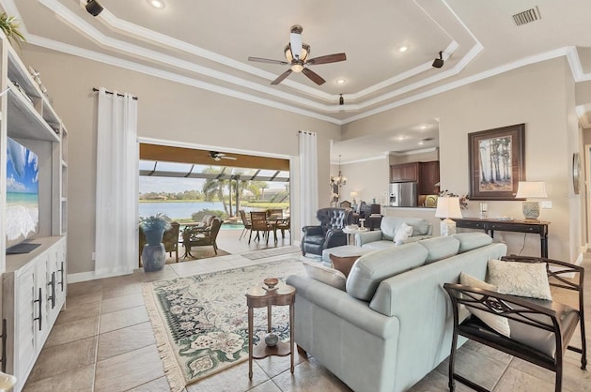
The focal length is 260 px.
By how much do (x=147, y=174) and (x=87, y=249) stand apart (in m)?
5.69

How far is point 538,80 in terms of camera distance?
3940 mm

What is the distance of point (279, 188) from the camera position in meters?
11.8

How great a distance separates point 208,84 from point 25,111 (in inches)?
133

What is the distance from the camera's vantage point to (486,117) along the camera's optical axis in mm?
4493

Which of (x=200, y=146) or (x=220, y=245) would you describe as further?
(x=220, y=245)

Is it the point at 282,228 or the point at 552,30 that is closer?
the point at 552,30

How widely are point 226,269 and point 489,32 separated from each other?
5.07 meters

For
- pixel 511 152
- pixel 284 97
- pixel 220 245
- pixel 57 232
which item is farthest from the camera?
pixel 220 245

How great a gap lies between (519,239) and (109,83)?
6.96m

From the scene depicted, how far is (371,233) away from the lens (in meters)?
4.62

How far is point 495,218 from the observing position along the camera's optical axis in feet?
14.3

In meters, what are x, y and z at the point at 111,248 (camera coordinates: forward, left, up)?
(3.97, 2.79, -0.80)

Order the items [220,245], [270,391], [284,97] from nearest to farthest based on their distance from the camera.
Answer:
[270,391] → [284,97] → [220,245]

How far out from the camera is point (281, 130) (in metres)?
5.96

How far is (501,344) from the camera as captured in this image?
1510mm

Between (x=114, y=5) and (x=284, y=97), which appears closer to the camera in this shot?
(x=114, y=5)

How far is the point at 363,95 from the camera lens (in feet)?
18.5

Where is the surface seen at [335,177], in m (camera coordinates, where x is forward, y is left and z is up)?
(11.74, -1.84, 0.83)

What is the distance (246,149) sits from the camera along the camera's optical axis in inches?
214

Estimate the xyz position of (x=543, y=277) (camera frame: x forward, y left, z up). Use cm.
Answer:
(199, -191, -62)

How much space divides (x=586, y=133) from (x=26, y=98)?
950 cm

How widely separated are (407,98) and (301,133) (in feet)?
8.00
